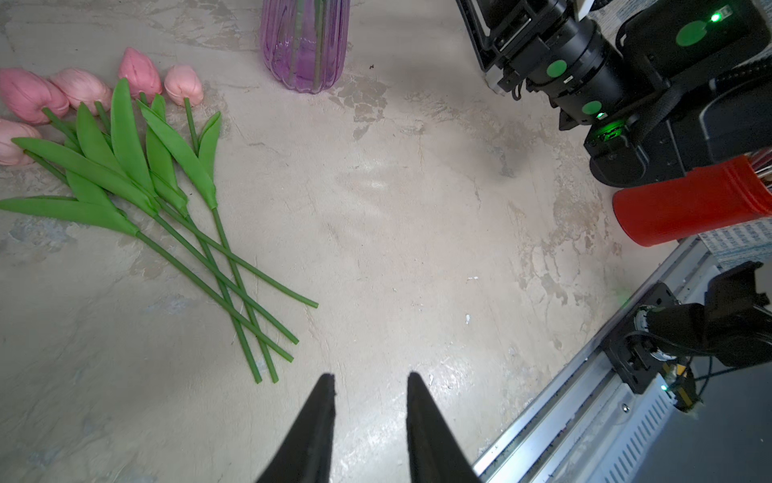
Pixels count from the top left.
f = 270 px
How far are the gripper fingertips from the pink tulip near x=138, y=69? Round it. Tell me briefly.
35 cm in a straight line.
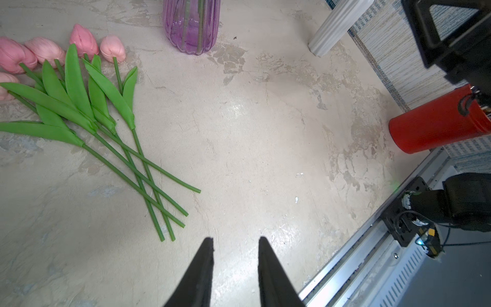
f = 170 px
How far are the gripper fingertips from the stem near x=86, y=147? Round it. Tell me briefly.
26 cm in a straight line.
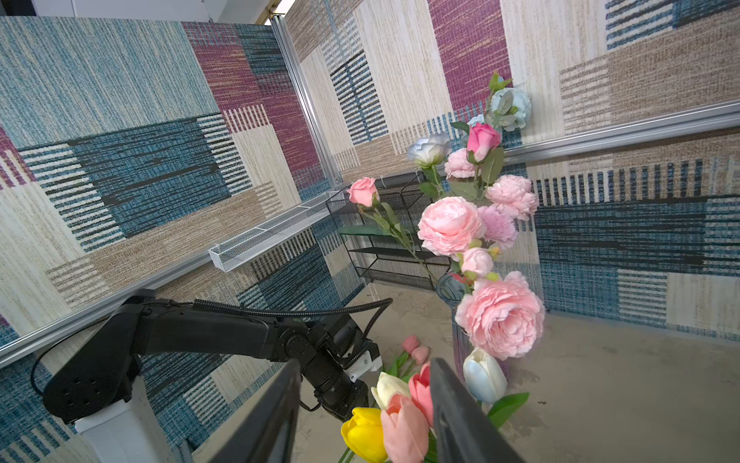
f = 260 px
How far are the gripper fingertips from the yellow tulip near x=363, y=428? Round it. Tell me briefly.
15 cm in a straight line.
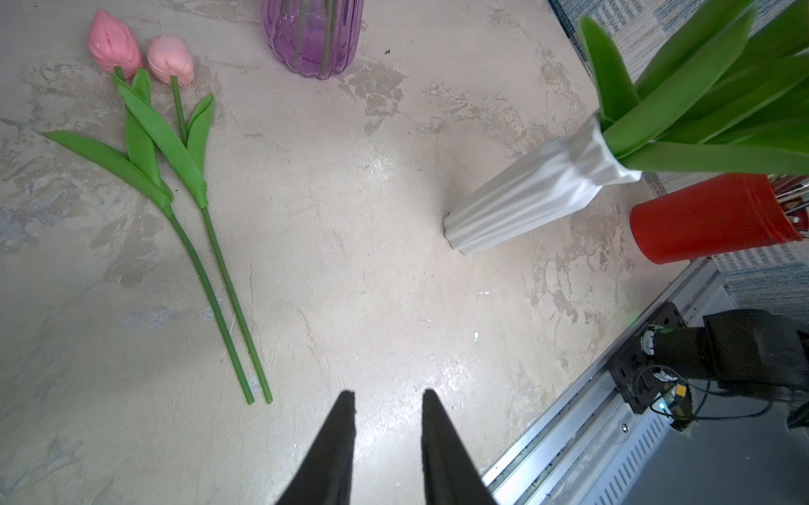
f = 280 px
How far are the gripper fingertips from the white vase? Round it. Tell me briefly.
20 cm in a straight line.
